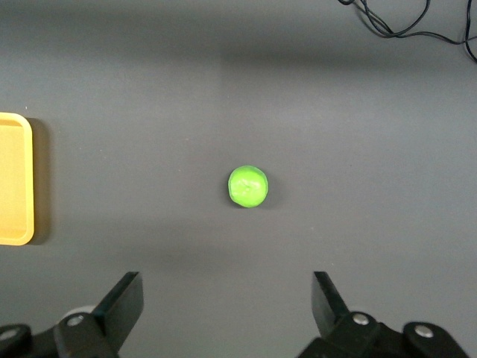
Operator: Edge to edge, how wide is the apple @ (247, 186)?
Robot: 7.5cm
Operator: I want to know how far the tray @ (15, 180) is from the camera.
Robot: 59.8cm
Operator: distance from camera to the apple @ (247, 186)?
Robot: 51.2cm
